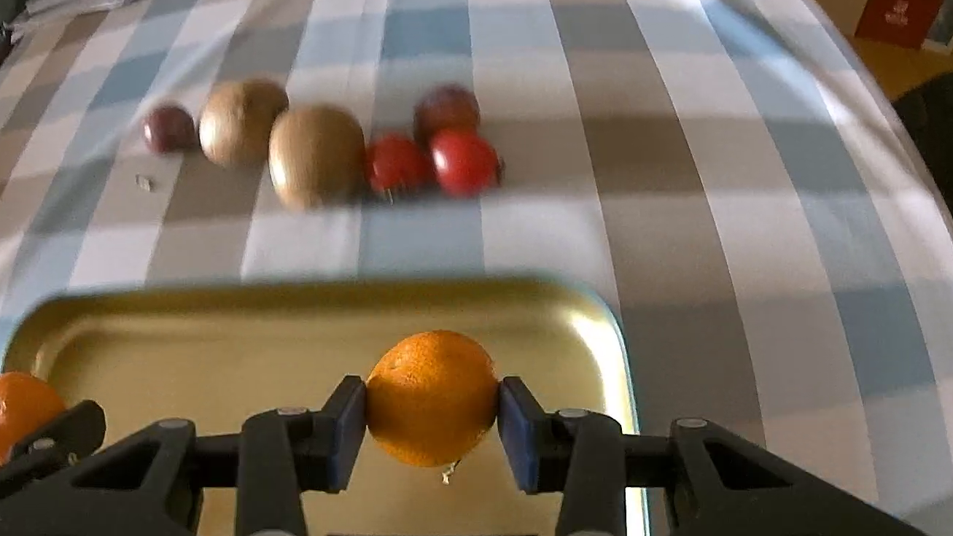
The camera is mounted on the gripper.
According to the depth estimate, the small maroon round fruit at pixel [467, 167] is 268 millimeters from the camera.
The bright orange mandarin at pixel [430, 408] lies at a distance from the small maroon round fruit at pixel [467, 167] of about 160 millimeters.
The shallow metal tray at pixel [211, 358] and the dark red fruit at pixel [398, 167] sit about 133 millimeters from each other.
